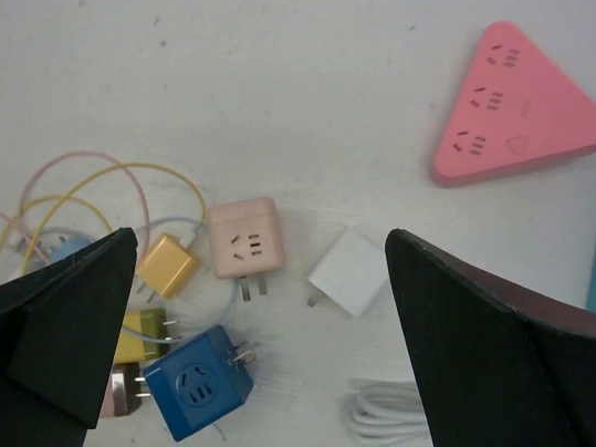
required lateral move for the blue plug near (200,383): left
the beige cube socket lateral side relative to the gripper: left
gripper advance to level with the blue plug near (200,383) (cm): 1.3
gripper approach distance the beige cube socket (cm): 10.2
